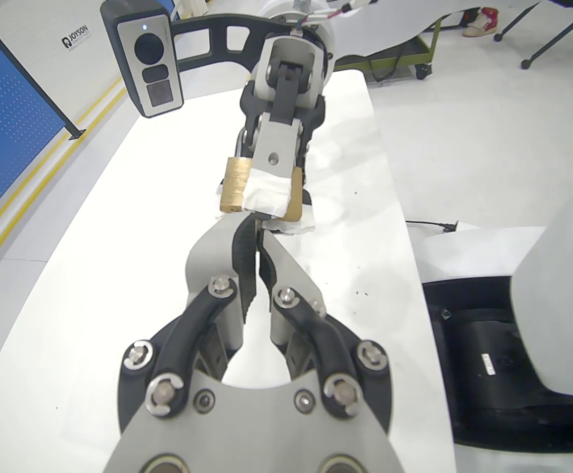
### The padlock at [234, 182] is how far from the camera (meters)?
about 0.129 meters

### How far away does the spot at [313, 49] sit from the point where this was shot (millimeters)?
about 145 millimeters

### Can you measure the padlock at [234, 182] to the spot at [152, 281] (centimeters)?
about 26.9 centimeters

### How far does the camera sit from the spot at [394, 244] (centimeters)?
about 30.8 centimeters

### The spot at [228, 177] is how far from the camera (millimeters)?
about 131 millimeters

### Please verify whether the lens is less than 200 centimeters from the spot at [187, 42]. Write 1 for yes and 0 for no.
0

